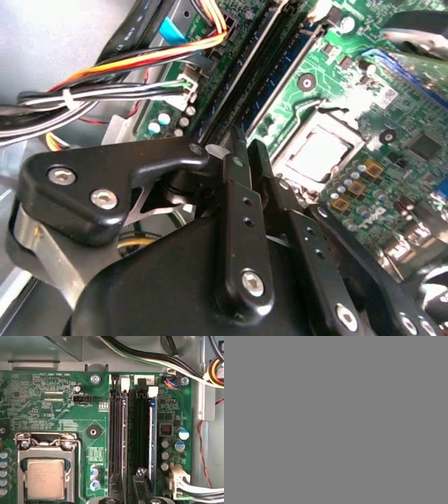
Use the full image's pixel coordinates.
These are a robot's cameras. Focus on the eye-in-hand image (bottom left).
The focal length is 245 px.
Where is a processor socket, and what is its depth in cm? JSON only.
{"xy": [47, 475], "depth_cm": 19.5}
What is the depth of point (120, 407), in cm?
18.0
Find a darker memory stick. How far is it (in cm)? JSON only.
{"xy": [124, 424], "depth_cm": 17.5}
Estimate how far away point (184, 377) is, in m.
0.198
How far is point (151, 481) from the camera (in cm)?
17.4
